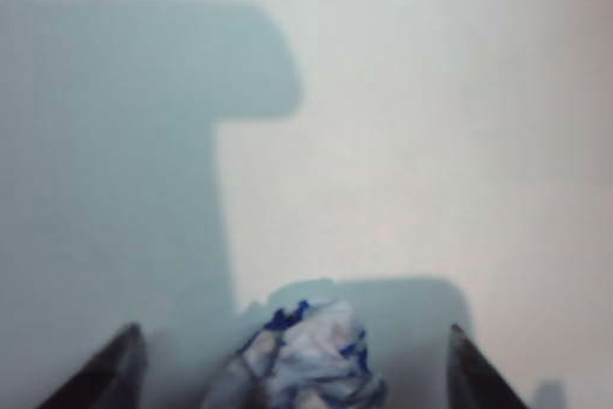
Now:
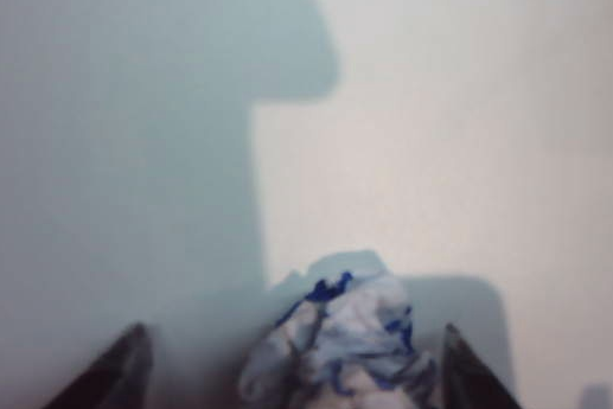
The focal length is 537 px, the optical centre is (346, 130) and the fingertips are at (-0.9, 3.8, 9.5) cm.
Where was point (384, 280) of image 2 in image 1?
[338, 307]
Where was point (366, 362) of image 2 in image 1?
[321, 386]
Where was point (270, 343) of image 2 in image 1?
[231, 372]
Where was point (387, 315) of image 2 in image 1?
[341, 341]
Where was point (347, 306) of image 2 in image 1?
[304, 334]
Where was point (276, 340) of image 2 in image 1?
[236, 369]
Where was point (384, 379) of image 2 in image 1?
[337, 402]
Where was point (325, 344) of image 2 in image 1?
[282, 371]
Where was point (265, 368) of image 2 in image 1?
[225, 396]
